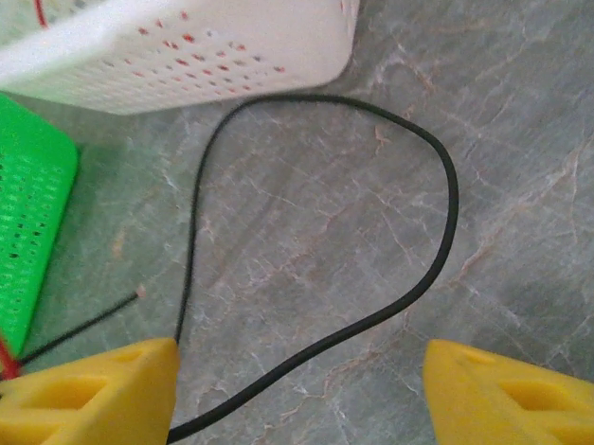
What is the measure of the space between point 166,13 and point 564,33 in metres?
0.14

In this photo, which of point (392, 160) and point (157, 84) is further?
point (157, 84)

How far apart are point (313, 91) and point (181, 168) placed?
0.328 feet

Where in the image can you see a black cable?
(454, 195)

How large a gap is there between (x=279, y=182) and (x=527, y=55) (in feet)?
0.40

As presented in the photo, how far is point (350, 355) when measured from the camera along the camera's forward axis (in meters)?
0.15

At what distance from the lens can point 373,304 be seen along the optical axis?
0.15m

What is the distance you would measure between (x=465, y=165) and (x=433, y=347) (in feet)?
0.28

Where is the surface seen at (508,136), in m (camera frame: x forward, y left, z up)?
(0.141, -0.082, 0.033)

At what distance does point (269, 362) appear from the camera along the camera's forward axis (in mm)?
174

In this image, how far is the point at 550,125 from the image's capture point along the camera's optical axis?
0.13m

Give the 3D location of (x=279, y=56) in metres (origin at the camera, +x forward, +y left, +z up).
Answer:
(0.152, 0.007, 0.069)

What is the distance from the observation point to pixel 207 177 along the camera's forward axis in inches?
8.85

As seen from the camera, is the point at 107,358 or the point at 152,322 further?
the point at 152,322

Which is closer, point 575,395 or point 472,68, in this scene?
point 575,395

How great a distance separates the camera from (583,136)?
12.8 cm

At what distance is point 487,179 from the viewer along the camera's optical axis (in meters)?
0.14

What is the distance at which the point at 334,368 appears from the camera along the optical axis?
0.16 m
